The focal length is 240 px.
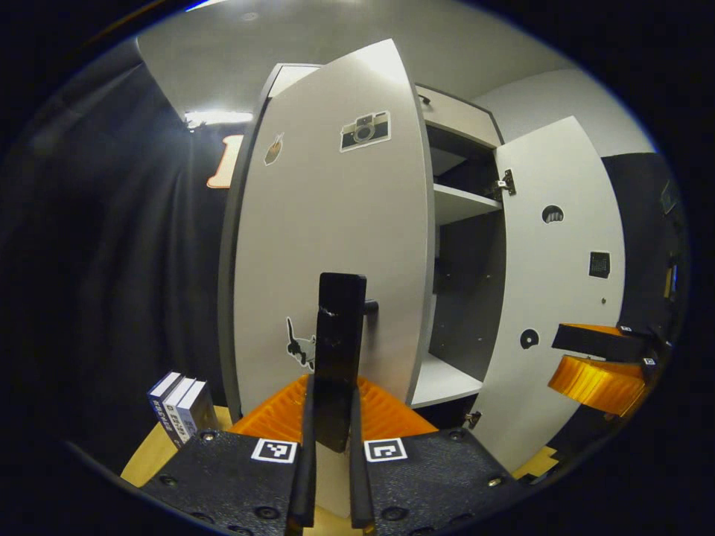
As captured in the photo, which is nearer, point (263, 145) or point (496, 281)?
point (263, 145)

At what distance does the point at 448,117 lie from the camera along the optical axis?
0.38 m

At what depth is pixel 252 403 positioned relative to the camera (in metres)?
0.25

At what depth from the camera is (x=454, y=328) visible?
1.980 feet

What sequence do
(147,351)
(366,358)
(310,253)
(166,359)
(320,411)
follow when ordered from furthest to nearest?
(166,359) > (147,351) > (310,253) > (366,358) > (320,411)

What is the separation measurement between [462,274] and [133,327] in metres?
1.03

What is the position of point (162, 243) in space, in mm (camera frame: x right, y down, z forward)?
(-726, -108, 672)

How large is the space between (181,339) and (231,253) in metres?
0.73

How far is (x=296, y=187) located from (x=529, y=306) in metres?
0.43

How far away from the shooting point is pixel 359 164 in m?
0.17

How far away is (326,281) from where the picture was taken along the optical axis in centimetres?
12.1

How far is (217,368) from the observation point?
29.44 inches

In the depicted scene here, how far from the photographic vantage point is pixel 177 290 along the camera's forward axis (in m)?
0.71

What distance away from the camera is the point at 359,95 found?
6.96 inches

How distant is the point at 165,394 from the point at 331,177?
0.59 metres

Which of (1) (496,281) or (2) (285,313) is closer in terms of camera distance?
(2) (285,313)

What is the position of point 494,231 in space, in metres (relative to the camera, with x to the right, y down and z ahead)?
(0.311, -0.092, 0.471)

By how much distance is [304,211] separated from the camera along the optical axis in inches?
8.01

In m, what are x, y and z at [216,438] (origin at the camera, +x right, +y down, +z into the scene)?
(-0.049, 0.072, 0.054)

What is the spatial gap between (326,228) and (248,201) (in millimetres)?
157

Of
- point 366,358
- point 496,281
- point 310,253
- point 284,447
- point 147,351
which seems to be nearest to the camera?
point 284,447

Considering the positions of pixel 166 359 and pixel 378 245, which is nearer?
pixel 378 245

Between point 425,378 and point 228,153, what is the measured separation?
3.754ft
